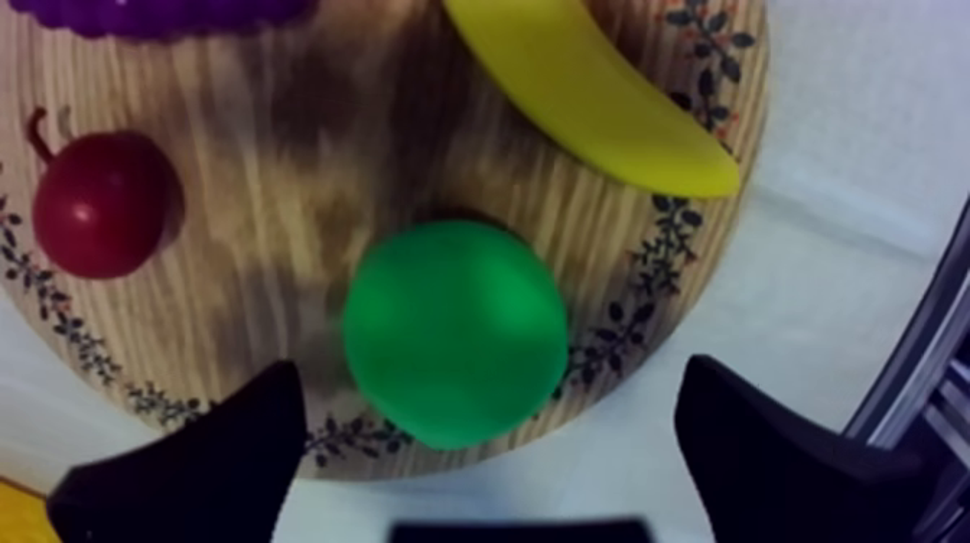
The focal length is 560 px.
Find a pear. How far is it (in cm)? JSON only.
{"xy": [455, 331], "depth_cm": 15.1}
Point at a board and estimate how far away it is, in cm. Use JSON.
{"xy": [363, 150], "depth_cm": 18.5}
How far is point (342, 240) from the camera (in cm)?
19.9
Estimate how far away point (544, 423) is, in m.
0.23
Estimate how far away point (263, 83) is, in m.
0.17
